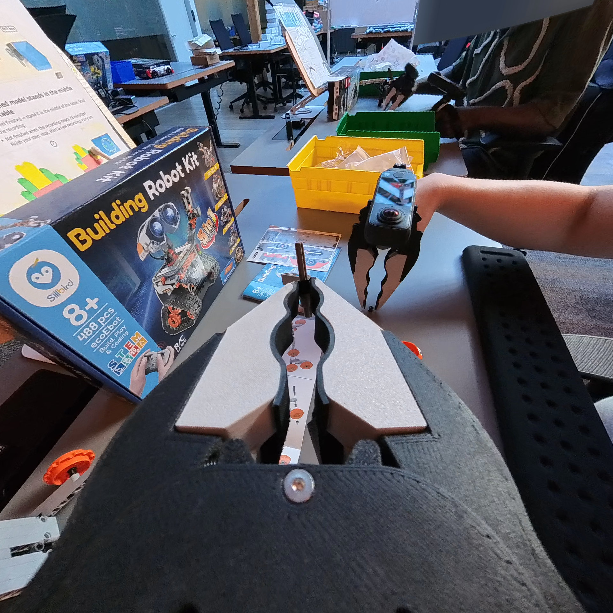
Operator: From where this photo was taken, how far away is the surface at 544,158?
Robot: About 96.8 cm from the camera.
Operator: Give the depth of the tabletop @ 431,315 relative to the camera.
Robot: Approximately 40.3 cm.
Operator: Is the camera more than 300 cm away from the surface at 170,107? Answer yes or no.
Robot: yes
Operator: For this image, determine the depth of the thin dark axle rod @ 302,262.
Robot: About 14.4 cm from the camera.
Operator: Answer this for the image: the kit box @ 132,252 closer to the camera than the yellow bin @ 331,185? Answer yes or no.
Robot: yes
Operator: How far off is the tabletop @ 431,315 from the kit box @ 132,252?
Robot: Just about 40.9 cm.
